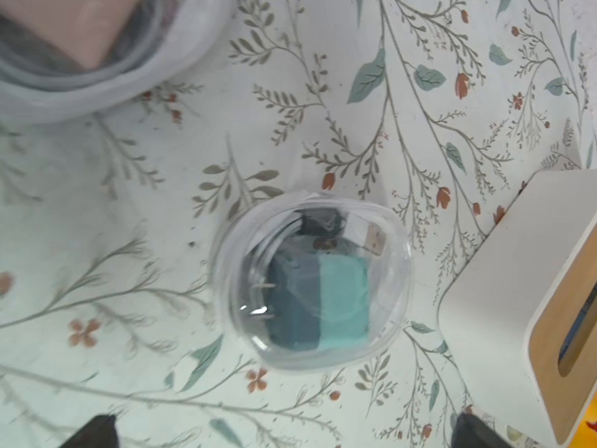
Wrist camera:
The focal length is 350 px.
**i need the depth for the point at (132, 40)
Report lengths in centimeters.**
It's about 12.4 cm away.

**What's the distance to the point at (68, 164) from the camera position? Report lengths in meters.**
I'd estimate 0.131 m.

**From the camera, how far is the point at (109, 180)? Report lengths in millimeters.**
138 mm.

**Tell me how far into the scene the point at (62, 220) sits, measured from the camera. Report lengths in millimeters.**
The camera is 131 mm from the point at (62, 220).

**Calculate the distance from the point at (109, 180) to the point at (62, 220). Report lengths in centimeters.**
Straight line: 2.2 cm.

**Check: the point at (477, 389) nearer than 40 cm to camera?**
yes

